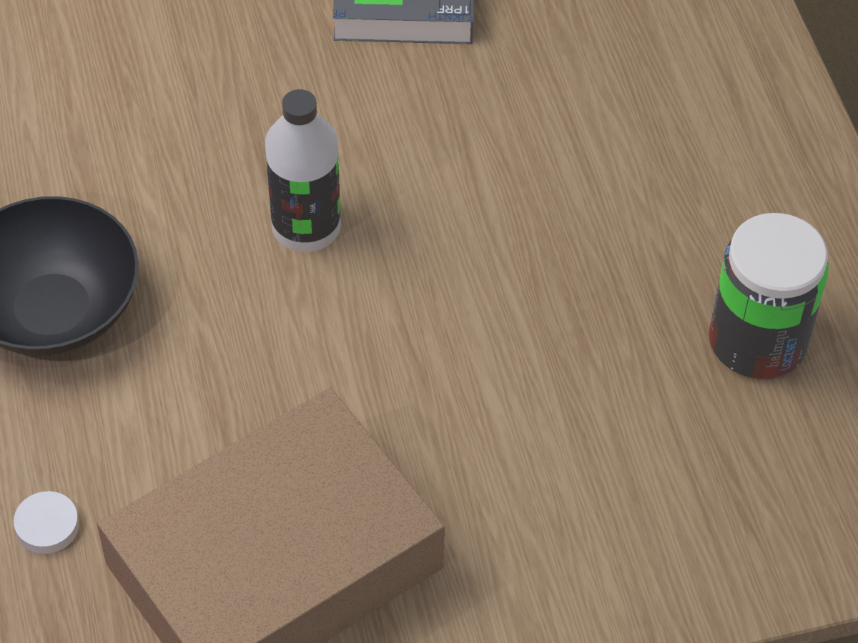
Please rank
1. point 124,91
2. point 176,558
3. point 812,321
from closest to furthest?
point 176,558
point 812,321
point 124,91

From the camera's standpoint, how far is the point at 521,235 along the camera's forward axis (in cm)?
205.5

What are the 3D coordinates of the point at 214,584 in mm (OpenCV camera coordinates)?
(-172, 210, 1764)

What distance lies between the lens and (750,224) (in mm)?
1892

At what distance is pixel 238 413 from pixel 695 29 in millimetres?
629

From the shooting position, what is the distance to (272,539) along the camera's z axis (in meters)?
1.79

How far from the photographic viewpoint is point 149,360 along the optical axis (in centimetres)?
197.1

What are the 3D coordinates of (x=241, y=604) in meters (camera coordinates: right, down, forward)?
(-0.149, 0.225, 1.754)

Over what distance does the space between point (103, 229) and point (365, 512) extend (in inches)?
15.66

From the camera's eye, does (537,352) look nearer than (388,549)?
No

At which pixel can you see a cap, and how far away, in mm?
[46,522], 1861 mm

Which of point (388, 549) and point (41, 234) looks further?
point (41, 234)

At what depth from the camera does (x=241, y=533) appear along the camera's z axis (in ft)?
5.88

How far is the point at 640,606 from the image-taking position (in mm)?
1837

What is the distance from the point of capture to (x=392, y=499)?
5.940 ft

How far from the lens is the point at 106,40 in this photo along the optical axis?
7.174 ft

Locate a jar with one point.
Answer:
[768, 296]

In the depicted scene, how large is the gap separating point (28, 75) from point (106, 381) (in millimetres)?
371

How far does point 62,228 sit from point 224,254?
0.489 feet
